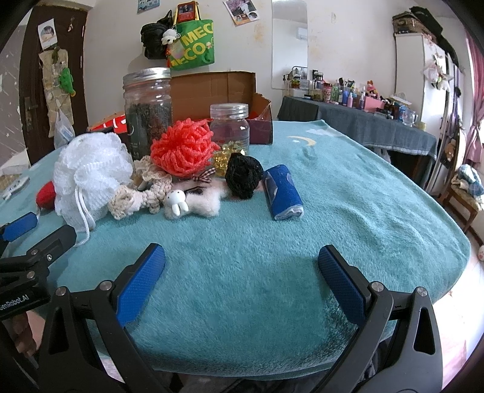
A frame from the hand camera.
Let me know whether the black pompom at (244, 173) exceeds 2 centimetres in width. Yes or no?
Yes.

Not the pixel distance, the real one: how far is the black pompom at (244, 173) from the blue cloth at (241, 300)? Report lengths in cm. Round it. Spell it out.
Ten centimetres.

If I'm looking through this camera, how far away is the black pompom at (244, 173)? Report lengths in cm. Round it. Spell it out.
Sixteen centimetres.

The blue cloth at (241, 300) or the blue roll at (284, 199), which one's closer?
The blue cloth.

